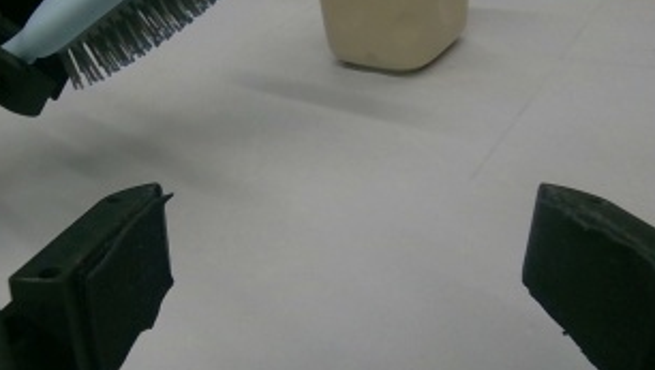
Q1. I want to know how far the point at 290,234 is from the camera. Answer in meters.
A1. 0.210 m

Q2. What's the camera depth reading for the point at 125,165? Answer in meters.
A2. 0.278 m

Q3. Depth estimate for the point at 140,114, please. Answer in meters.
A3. 0.331 m

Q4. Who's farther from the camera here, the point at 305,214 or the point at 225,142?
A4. The point at 225,142

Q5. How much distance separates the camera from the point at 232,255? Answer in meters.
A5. 0.205 m

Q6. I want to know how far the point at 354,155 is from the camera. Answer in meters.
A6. 0.250 m

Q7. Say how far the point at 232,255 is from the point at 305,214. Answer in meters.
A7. 0.039 m

